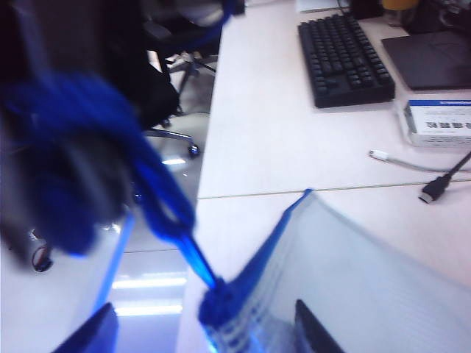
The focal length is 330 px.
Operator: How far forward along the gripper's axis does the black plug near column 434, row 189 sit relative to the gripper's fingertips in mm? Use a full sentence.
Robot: In the gripper's forward direction, the gap from the tips to the black plug near column 434, row 189 measures 294 millimeters.
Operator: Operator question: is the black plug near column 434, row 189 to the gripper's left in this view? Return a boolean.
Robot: False
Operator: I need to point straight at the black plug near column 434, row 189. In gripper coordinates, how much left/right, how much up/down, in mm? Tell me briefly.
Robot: Move the gripper 248 millimeters right and 154 millimeters down.
